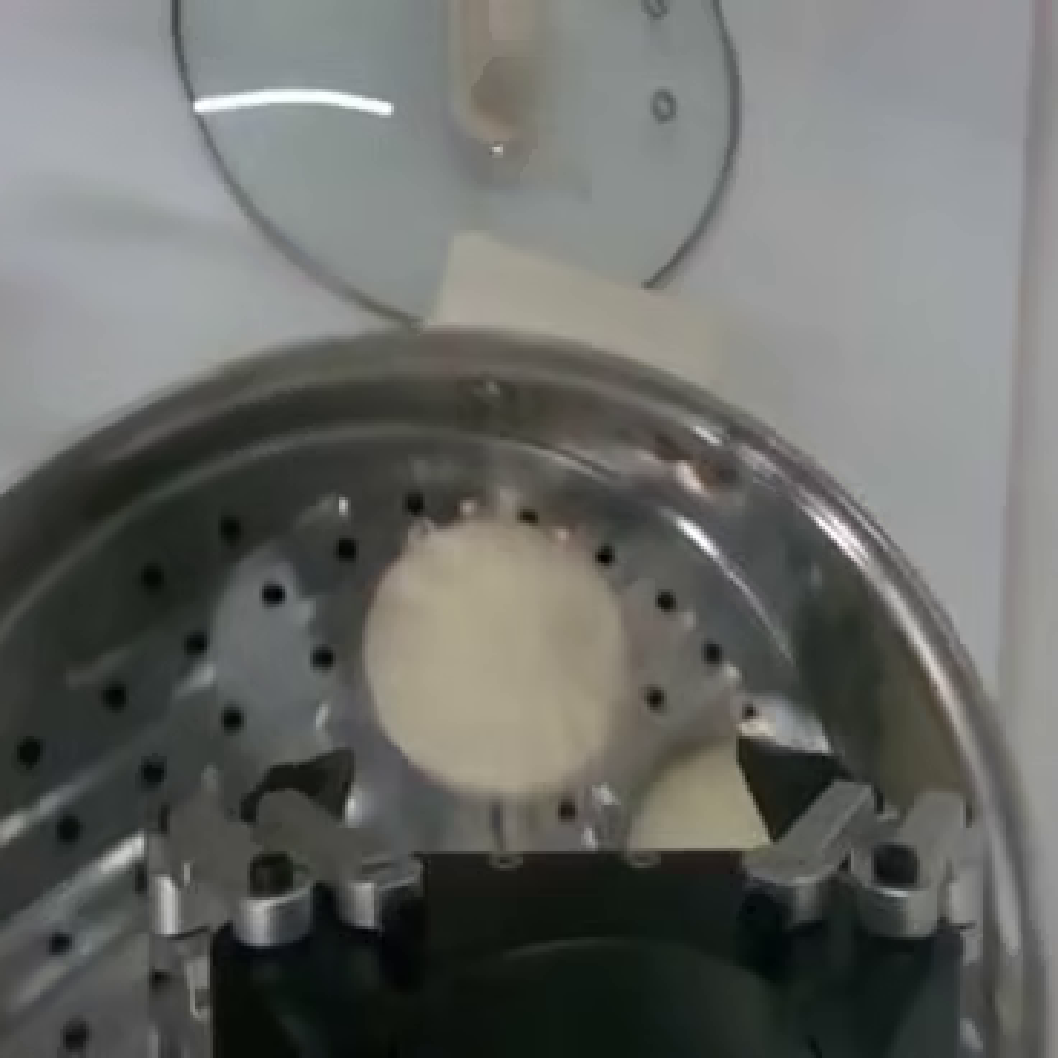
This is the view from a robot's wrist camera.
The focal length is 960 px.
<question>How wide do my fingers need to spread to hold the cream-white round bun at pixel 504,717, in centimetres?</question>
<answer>Somewhere near 7.6 centimetres.</answer>
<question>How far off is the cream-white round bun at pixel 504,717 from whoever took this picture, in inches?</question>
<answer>10.6 inches or so.</answer>
